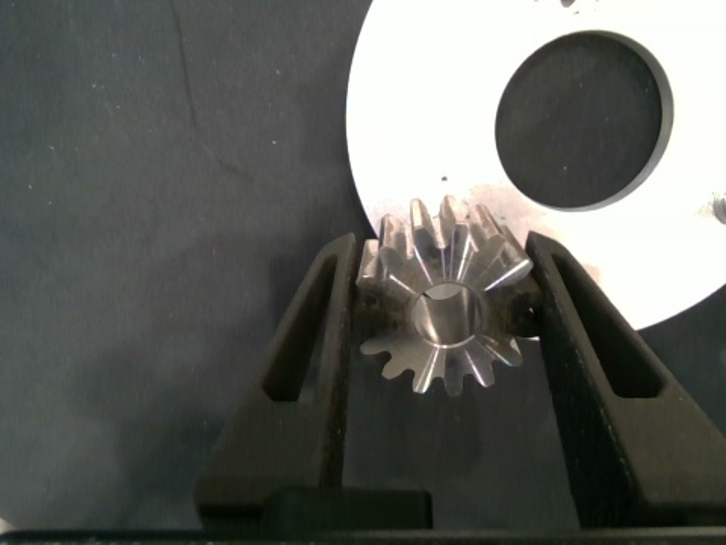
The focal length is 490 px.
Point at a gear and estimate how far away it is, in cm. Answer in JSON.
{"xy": [445, 264], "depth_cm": 10.6}
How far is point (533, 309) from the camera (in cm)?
10.7
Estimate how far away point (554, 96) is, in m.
0.143
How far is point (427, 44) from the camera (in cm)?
13.4
